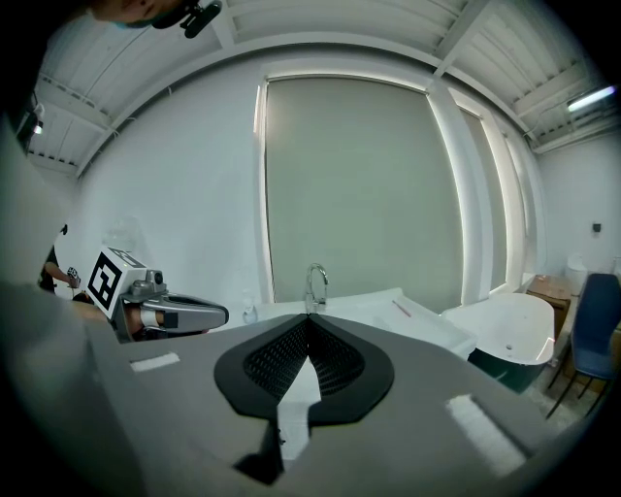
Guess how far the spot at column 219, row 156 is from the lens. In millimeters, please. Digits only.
696
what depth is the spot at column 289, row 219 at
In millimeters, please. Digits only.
866
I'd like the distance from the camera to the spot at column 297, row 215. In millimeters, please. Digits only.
865
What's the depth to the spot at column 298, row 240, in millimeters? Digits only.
868
